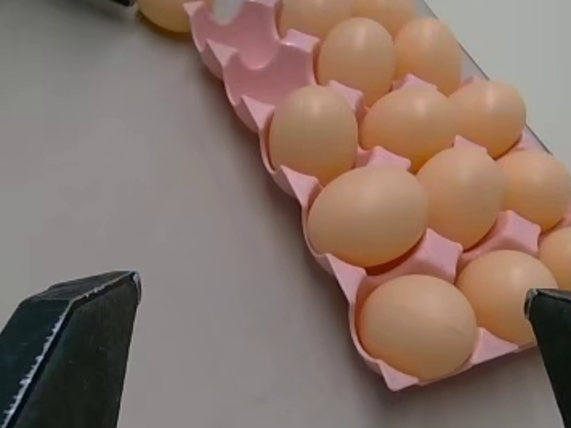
How far back from the lens is the surface at (421, 419)? approximately 9.3 inches
Checking: how far is the surface at (372, 404) from the surface at (66, 292)? approximately 7.0 inches
How far away from the viewer does the surface at (411, 254) sit? approximately 9.9 inches
Check whether the distance from the camera to the surface at (379, 135) is below 30 inches. Reply YES or NO. YES
What's the z-distance of the surface at (372, 404) from the camera? approximately 9.3 inches
how far past the surface at (66, 292) is the surface at (467, 74), depth-wise approximately 13.1 inches
